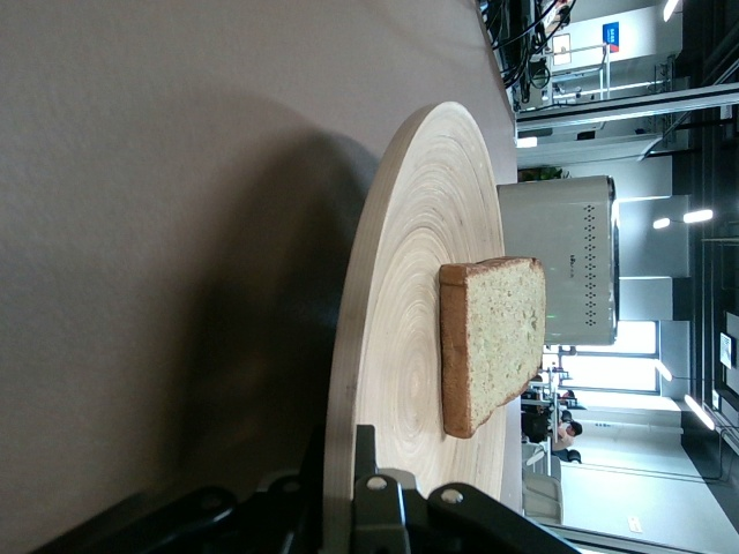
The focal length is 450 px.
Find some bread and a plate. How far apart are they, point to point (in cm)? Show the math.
Bread: at (491, 339), depth ≈ 31.5 cm
Plate: at (398, 290), depth ≈ 22.9 cm
Gap in the image plane ≈ 7.9 cm
Depth gap = 31.5 − 22.9 = 8.6 cm
Total distance = √(gap in the image plane² + depth gap²) = √(7.9² + 8.6²) = 11.7 cm
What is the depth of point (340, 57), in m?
0.24
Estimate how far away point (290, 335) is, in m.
0.19
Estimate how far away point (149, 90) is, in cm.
12.4
